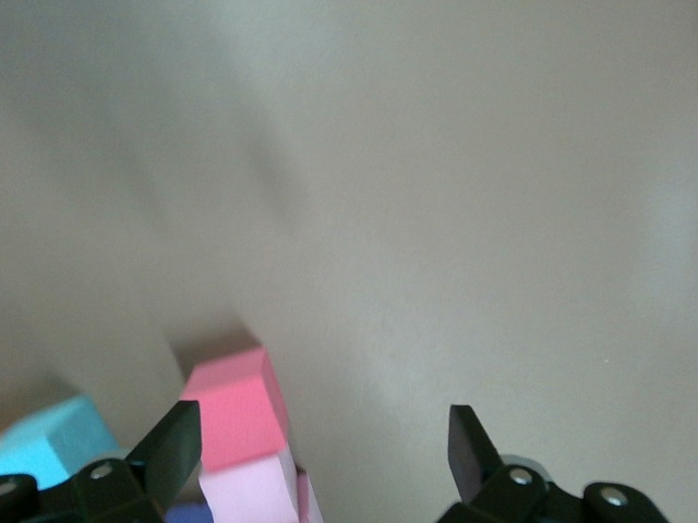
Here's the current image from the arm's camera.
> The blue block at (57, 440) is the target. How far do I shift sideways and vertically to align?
left: 191 millimetres, then down: 67 millimetres
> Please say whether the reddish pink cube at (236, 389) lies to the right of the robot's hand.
no
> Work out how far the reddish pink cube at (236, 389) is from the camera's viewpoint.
286 millimetres
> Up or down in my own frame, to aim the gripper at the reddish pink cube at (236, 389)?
down
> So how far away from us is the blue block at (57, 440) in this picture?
285 millimetres
